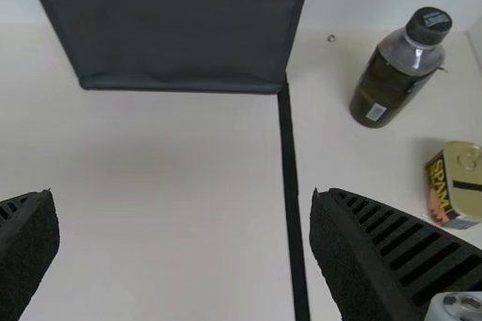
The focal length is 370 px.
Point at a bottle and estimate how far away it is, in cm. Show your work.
Pixel: (405, 59)
Edge pixels: (354, 117), (446, 14)
Size in pixels = sqrt((446 - 354)^2 + (117 - 14)^2) = 138 px
Actual size: about 16.2 cm
Depth = focal length * actual size / size in pixels = 370 * 16.2 / 138 = 43.4 cm
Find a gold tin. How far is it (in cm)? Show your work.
Pixel: (461, 190)
Edge pixels: (450, 142), (468, 228)
Size in pixels = sqrt((468 - 450)^2 + (228 - 142)^2) = 88 px
Actual size: about 10.5 cm
Depth = focal length * actual size / size in pixels = 370 * 10.5 / 88 = 44.1 cm
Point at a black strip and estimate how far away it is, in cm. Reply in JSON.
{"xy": [288, 149], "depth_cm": 50.1}
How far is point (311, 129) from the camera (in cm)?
51.5
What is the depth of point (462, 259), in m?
0.076
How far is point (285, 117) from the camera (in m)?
0.523
